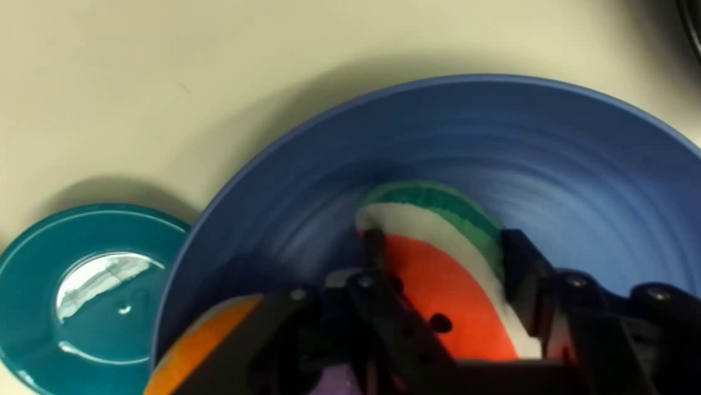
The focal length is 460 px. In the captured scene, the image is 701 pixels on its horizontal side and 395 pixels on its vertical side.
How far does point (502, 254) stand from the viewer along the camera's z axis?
16.3 centimetres

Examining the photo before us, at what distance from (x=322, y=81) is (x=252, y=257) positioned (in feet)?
0.26

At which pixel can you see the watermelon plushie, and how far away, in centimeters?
(456, 305), 15.3 centimeters

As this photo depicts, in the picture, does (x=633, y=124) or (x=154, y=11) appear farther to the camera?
(x=154, y=11)

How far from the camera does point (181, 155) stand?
7.72 inches

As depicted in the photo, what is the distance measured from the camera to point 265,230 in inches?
7.51

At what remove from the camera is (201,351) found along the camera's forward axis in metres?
0.16

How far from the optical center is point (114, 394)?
206mm

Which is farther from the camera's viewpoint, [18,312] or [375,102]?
[18,312]

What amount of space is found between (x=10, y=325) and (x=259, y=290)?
102 millimetres

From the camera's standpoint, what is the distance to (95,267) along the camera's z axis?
0.644ft

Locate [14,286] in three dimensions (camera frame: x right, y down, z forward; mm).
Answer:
(-137, 36, 187)

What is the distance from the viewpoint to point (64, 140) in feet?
0.64

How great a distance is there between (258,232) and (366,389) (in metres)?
0.10

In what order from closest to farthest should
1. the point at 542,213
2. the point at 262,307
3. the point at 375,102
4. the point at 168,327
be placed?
the point at 262,307, the point at 375,102, the point at 168,327, the point at 542,213

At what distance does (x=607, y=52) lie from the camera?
0.607 ft

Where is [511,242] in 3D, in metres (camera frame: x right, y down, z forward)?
(0.055, 0.015, 0.154)

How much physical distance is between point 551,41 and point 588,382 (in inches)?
5.81
